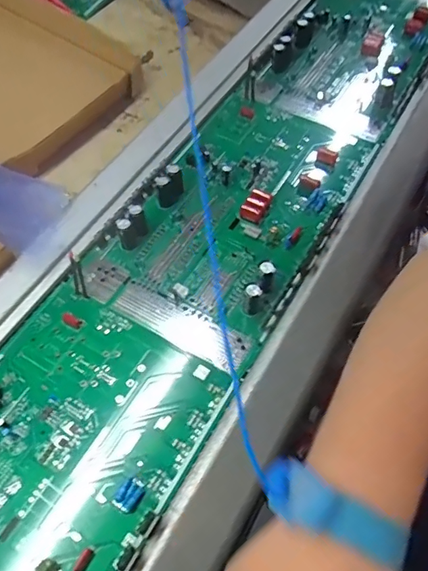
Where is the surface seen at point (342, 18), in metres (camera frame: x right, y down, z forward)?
(0.169, -0.351, 0.626)

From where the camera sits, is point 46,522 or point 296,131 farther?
point 296,131

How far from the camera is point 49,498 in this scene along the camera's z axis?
332 millimetres

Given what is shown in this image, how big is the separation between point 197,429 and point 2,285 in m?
0.212

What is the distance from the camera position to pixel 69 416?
36.2 centimetres

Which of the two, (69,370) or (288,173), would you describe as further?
(288,173)

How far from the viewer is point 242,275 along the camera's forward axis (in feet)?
1.396

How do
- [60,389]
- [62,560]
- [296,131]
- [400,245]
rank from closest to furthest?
[62,560]
[60,389]
[400,245]
[296,131]

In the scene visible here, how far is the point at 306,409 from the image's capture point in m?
0.366

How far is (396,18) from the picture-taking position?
2.103 ft

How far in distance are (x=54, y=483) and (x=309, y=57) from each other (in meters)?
0.560

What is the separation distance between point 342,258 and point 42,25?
505 millimetres

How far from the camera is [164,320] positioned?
0.407m

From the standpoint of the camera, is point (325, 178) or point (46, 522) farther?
point (325, 178)

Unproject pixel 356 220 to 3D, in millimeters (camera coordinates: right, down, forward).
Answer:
(132, -61, 441)

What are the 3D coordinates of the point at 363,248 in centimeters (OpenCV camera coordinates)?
(13.7, -3.3, 43.3)

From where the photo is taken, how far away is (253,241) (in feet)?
1.468

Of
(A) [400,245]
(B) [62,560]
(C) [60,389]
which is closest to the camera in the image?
(B) [62,560]

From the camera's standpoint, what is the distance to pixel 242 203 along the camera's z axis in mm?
466

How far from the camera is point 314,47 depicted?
611 millimetres

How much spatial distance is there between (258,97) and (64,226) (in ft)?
0.949

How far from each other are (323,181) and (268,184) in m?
0.055

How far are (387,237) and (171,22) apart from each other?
44.4 cm
